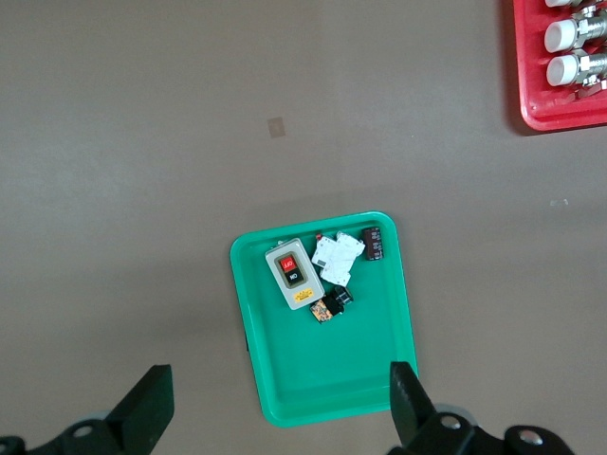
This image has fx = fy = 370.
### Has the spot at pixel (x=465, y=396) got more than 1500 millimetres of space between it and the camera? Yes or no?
no

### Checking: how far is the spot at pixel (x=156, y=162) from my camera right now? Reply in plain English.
The depth is 586 millimetres.

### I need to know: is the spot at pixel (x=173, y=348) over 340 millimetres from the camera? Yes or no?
yes

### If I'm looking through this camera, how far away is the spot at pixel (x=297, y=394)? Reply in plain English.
It's about 633 millimetres away.

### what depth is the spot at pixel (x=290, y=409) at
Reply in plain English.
Somewhere near 623 millimetres.

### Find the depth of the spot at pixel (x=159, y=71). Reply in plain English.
569 millimetres or so.

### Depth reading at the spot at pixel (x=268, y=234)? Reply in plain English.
About 581 millimetres from the camera.

